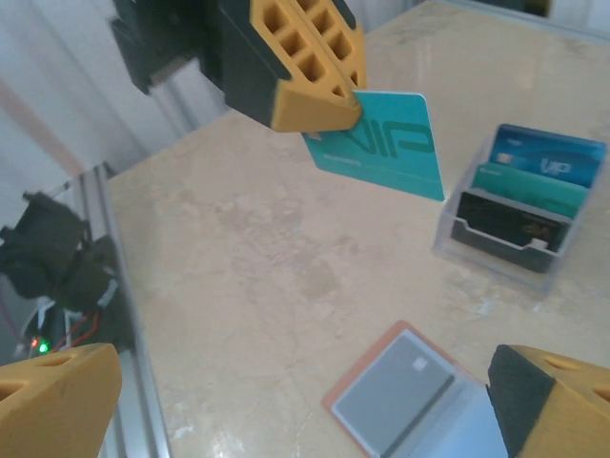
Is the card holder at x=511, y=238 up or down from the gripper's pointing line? Shift down.
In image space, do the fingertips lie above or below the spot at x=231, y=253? In the picture, the fingertips are below the spot at x=231, y=253.
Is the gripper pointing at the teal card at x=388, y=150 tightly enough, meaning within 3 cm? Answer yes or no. No.
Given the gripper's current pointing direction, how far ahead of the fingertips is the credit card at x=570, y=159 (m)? I'd say 0.255 m.
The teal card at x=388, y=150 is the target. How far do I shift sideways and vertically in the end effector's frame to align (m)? It's 0.037 m to the right and 0.027 m up.
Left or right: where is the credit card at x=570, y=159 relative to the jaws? I'm going with right.
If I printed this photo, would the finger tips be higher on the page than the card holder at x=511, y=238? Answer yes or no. No.
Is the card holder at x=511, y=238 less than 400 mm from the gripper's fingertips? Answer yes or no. Yes.
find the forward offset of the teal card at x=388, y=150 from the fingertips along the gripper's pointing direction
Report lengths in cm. Approximately 10.0 cm.
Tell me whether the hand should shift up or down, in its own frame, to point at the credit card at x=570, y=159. It's down in the gripper's frame.
